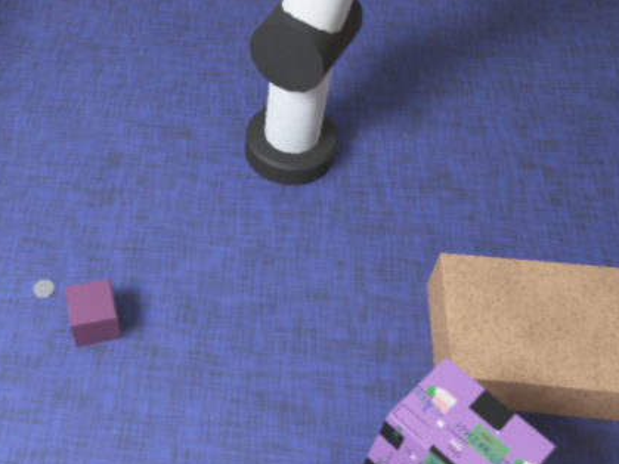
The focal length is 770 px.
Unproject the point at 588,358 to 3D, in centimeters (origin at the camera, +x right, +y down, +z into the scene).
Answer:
(24.6, 11.3, 73.8)

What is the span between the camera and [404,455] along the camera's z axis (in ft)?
1.894

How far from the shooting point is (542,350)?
73.6 centimetres

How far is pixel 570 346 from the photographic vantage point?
0.743m

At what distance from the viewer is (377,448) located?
0.602 meters

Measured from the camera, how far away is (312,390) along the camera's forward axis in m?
0.745

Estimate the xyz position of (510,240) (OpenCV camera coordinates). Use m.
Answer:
(0.215, 0.009, 0.883)

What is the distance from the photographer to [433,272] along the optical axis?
31.96 inches

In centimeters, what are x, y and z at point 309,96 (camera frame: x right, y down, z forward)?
(-0.1, -14.1, 81.1)

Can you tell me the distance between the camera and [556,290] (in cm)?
77.8

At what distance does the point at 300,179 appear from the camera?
0.883m

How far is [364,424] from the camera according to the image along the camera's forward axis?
0.732m

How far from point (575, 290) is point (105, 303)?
45.0cm
